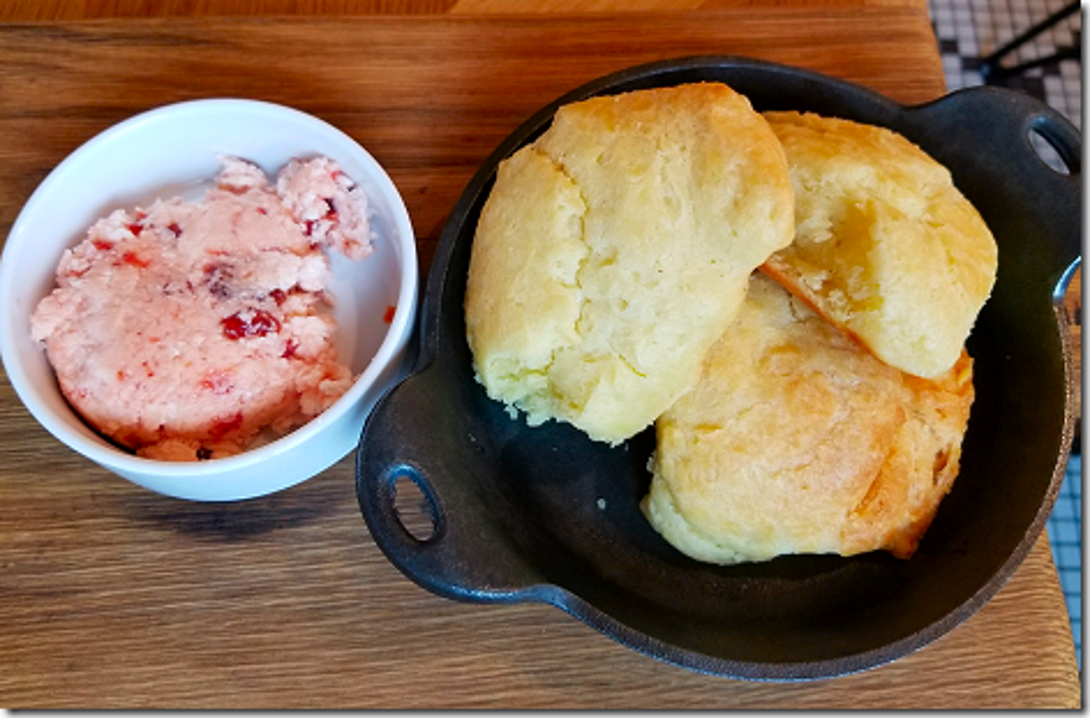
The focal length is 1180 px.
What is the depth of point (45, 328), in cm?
29.3
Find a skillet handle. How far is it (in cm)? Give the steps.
Pixel: (449, 502)
Edges: (389, 393), (481, 601)
Apparent size = sqrt((481 - 389)^2 + (601 - 393)^2) = 227 px
Actual size: about 5.3 cm
Distance from the camera = focal length * actual size / apparent size = 1180 * 5.3 / 227 = 27.6 cm
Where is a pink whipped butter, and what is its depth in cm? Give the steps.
Pixel: (206, 312)
Edges: (75, 407), (366, 197)
Apparent size = sqrt((366 - 75)^2 + (407 - 197)^2) = 359 px
Actual size: about 9.0 cm
Distance from the camera = focal length * actual size / apparent size = 1180 * 9.0 / 359 = 29.6 cm
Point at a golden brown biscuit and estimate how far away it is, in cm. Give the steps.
Pixel: (622, 255)
Edges: (511, 412), (737, 98)
Apparent size = sqrt((737 - 511)^2 + (412 - 98)^2) = 387 px
Actual size: about 9.1 cm
Distance from the camera = focal length * actual size / apparent size = 1180 * 9.1 / 387 = 27.7 cm
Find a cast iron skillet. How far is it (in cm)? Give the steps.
Pixel: (599, 488)
Edges: (405, 571), (1077, 259)
Apparent size = sqrt((1077 - 405)^2 + (571 - 259)^2) = 741 px
Actual size: about 19.6 cm
Distance from the camera = focal length * actual size / apparent size = 1180 * 19.6 / 741 = 31.2 cm
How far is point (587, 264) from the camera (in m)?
0.281
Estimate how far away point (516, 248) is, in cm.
28.8
